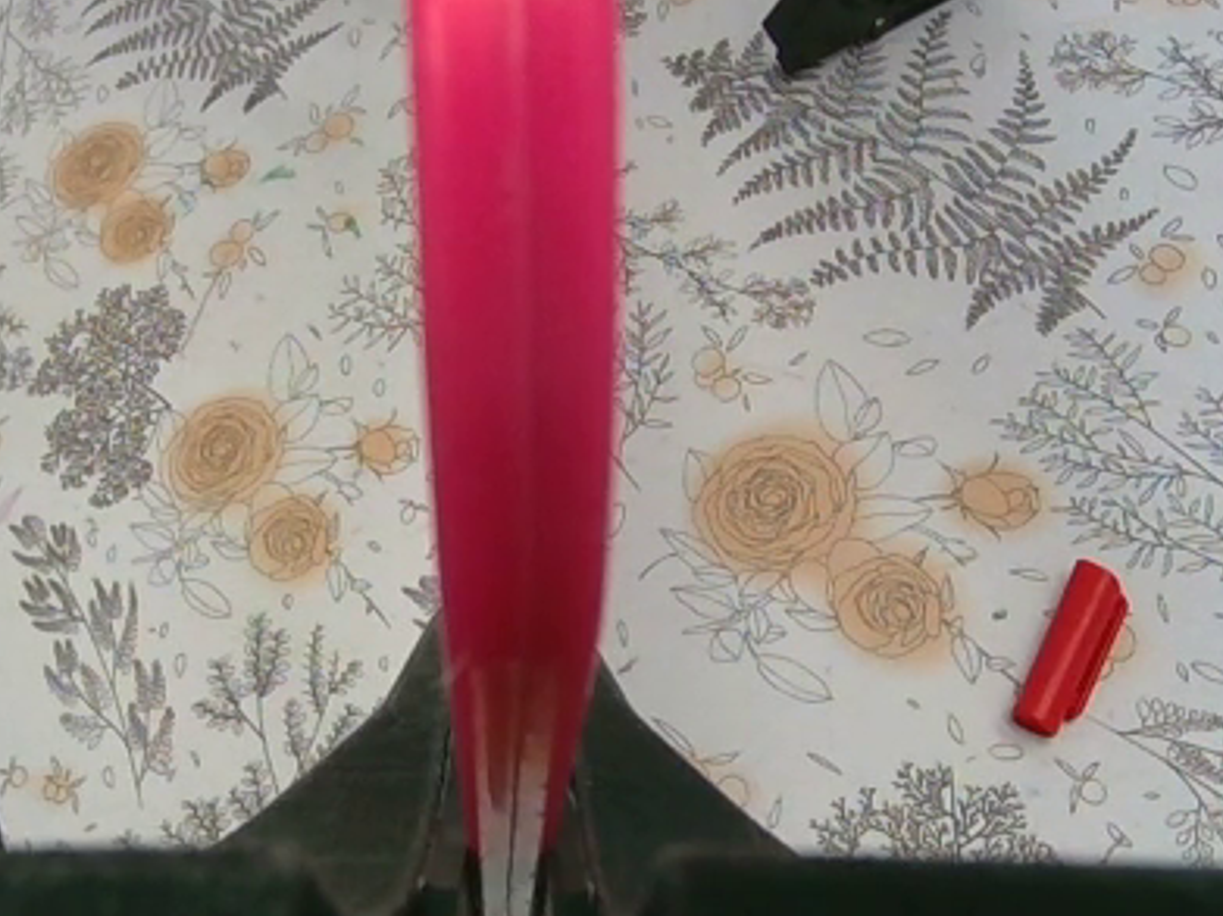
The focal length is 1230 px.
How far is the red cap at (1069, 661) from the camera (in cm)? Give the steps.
Physical size ≈ 4.2 cm
Edges: (1038, 734), (1108, 573)
Size in the image = √((1108 − 1038)² + (734 − 573)²) = 176 px
Depth = focal length × physical size / size in the image = 1230 × 4.2 / 176 = 29.4 cm
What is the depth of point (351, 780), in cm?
9.3
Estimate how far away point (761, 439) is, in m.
0.337
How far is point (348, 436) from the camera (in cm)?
37.5
